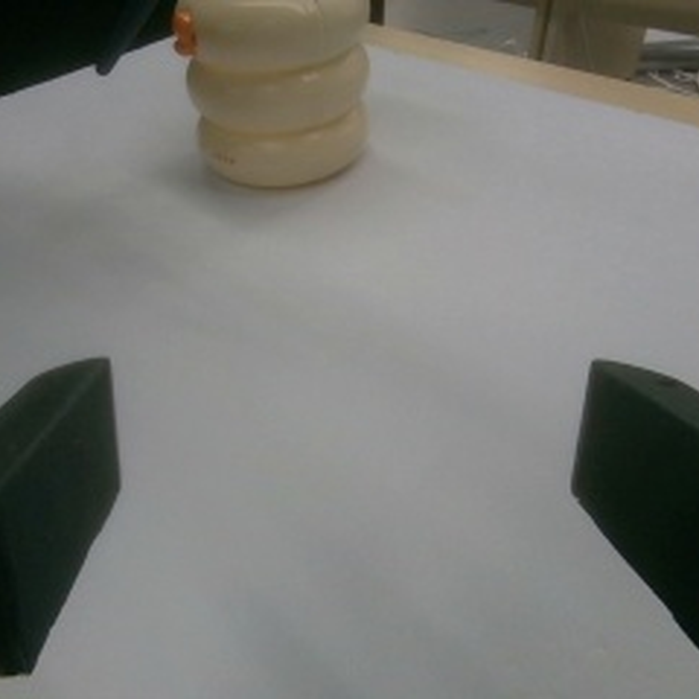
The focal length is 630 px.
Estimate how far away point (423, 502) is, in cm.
20.8
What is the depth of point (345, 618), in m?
0.181
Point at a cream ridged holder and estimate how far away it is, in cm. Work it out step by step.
Location: (283, 91)
Edges: (190, 94), (362, 94)
Size in pixels = 362 − 190 = 172 px
Physical size ≈ 9.3 cm
Depth = focal length × physical size / size in pixels = 630 × 9.3 / 172 = 34.1 cm
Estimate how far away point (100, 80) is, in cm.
50.3
